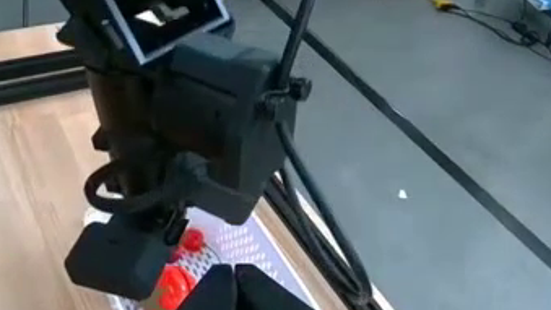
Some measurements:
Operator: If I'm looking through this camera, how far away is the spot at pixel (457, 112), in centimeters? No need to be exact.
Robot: It's roughly 247cm from the lens.
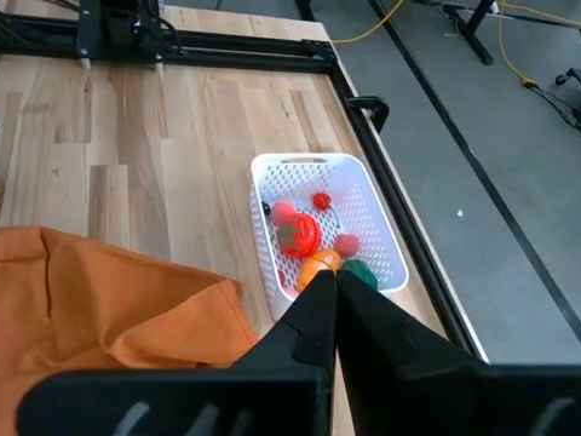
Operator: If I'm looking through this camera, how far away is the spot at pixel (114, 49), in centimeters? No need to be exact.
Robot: It's roughly 62cm from the lens.
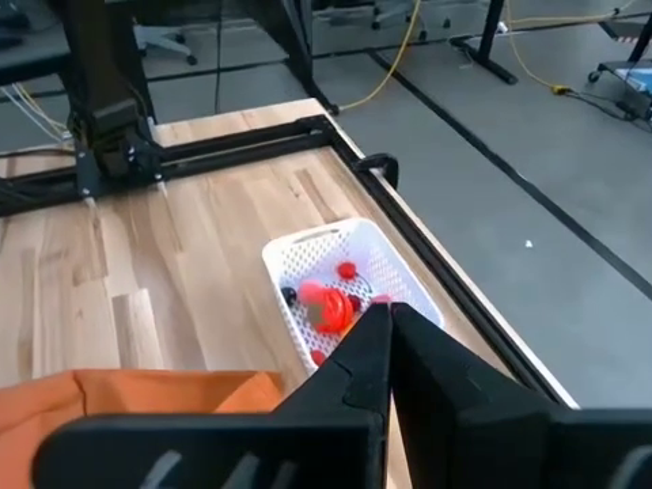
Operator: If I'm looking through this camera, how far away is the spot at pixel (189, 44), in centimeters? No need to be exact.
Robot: It's roughly 329cm from the lens.
